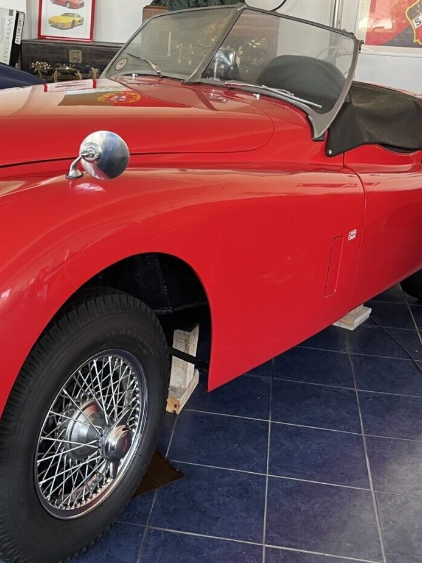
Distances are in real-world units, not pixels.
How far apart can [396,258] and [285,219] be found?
2.91 feet

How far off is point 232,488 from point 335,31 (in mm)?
1765

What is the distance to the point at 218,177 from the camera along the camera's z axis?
185cm

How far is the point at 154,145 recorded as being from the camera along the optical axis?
6.17 ft

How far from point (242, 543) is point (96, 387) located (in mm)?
616

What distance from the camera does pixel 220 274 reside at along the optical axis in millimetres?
1849

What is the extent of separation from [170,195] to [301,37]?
4.24ft

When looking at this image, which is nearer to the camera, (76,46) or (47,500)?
(47,500)

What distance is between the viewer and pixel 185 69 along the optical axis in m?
2.57

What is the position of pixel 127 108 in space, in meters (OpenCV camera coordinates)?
(-0.26, -0.53, 2.03)

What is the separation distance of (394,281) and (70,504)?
173cm

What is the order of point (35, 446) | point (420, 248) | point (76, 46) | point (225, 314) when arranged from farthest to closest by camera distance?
1. point (76, 46)
2. point (420, 248)
3. point (225, 314)
4. point (35, 446)

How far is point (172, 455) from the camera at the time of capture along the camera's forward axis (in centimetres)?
218

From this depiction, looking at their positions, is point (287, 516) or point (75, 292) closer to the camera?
point (75, 292)

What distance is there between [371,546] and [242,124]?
131cm

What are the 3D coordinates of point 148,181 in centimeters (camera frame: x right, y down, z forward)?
(-16, -25, 166)

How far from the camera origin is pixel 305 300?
7.31ft

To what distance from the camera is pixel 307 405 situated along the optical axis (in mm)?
2547

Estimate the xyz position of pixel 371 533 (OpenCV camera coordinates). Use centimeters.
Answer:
(45, 71, 192)

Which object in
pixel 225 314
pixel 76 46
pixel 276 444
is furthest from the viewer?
pixel 76 46

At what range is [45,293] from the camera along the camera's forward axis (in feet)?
4.44

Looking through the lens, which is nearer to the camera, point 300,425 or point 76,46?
point 300,425

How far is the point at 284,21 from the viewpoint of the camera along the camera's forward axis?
2.61 metres
